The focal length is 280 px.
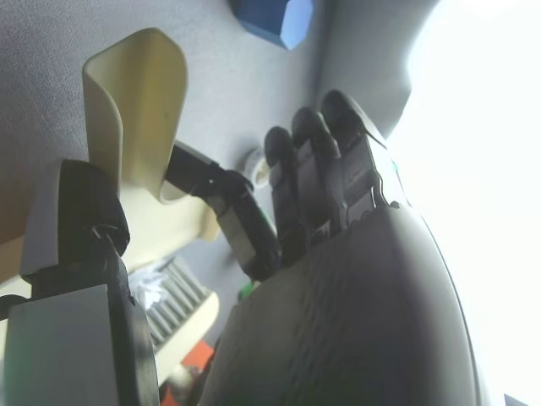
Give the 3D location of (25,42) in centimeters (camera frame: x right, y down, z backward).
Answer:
(-9.7, -6.4, -9.8)

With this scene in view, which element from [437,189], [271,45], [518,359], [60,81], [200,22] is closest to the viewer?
[60,81]

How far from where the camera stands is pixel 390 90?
0.269 meters

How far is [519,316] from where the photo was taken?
436mm

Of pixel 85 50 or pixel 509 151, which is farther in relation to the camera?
pixel 509 151

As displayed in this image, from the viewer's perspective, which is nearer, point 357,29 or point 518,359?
point 357,29

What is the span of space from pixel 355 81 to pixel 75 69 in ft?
0.795

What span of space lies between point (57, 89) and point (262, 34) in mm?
118

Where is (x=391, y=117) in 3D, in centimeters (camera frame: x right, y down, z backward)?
(10.4, -10.1, -28.4)

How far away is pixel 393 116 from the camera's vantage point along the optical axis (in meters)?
0.284

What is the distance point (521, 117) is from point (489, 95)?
3.6cm

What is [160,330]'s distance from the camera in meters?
0.261

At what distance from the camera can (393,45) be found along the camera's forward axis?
24.2 cm

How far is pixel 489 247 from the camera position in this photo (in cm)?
38.4

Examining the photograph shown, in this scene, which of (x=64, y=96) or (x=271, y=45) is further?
(x=271, y=45)

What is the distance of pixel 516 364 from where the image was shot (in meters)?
0.494

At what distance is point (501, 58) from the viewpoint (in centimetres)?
21.4

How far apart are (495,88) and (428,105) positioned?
0.057 meters

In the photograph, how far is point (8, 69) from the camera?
0.098 metres

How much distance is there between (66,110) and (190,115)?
0.076 meters

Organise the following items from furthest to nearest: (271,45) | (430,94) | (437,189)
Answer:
1. (437,189)
2. (430,94)
3. (271,45)

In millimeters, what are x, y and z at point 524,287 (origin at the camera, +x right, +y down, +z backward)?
(343, 104, -400)

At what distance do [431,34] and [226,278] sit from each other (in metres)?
0.361
